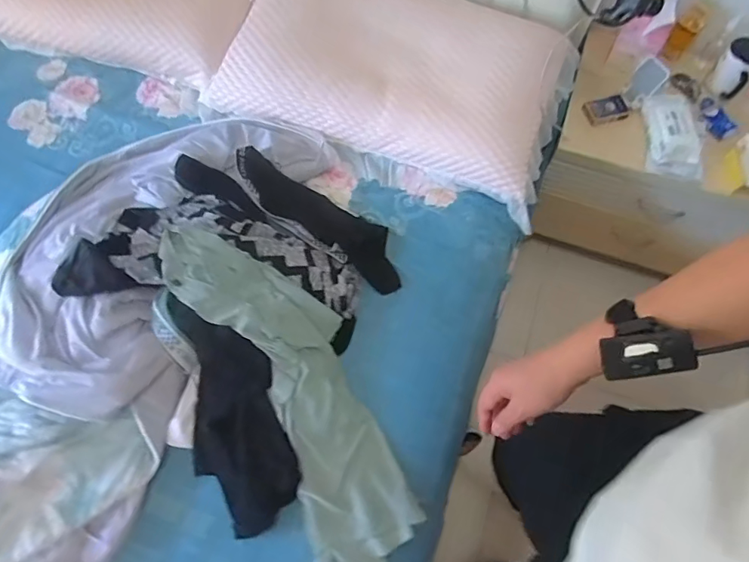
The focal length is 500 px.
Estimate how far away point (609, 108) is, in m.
1.08
